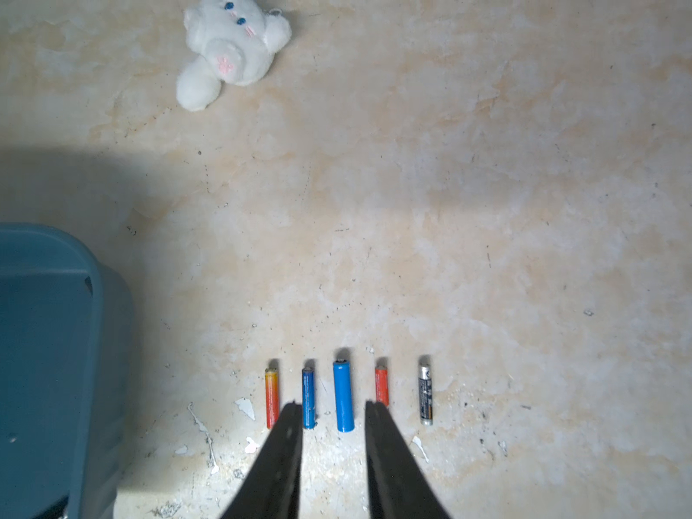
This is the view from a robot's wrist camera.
Prompt: what's the forward distance to the teddy bear from the fingertips along the gripper's axis
Response: ~8.7 inches

Prompt: How big is the sideways gap from the hand to the teddy bear, and which way?
Response: left 2.8 inches

Prompt: Would you say the end effector should go up or down, in its camera view, to point directly at the teddy bear?
Response: up

Prompt: To center the gripper on the blue battery seen at (342, 364), go left or right?
Response: right

